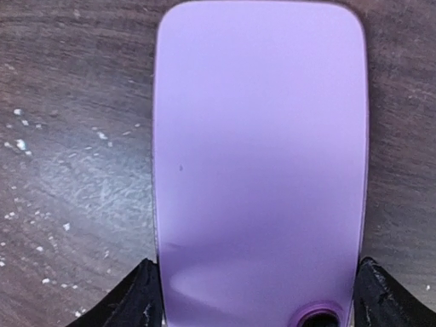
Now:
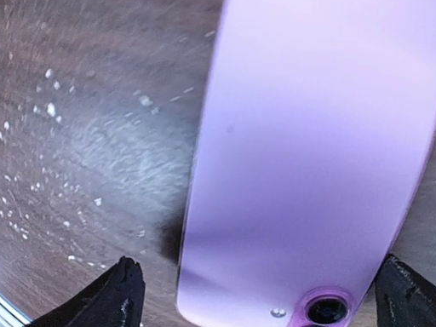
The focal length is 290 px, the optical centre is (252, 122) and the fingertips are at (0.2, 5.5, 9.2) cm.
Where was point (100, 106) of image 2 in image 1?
[63, 141]
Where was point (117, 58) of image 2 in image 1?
[77, 98]
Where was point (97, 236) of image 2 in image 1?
[68, 258]
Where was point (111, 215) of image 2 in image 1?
[78, 238]
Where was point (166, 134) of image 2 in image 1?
[121, 164]
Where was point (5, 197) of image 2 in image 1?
out of view
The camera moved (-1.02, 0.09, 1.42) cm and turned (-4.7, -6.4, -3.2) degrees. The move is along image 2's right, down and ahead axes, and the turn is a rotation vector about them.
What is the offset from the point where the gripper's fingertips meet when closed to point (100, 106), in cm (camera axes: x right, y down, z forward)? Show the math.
Match in image 1: (63, 141)
Lens distortion: too large to triangulate
Depth ≈ 9.8 cm
Right of the camera ≈ -5.7 cm
Down from the camera ≈ -0.6 cm
From the fingertips = (right, down, depth) - fingertips = (-5.7, -0.6, 9.8) - (0.2, 5.5, 9.2) = (-5.9, -6.1, 0.6) cm
If I closed now, would that point be between the fingertips? no
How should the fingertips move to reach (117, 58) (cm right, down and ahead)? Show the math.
Match in image 1: (77, 98)
Lens distortion: too large to triangulate
Depth ≈ 9.4 cm
Right of the camera ≈ -4.8 cm
Down from the camera ≈ -2.3 cm
From the fingertips = (right, down, depth) - fingertips = (-4.8, -2.3, 9.4) - (0.2, 5.5, 9.2) = (-5.0, -7.8, 0.2) cm
If I closed now, would that point be between the fingertips? no
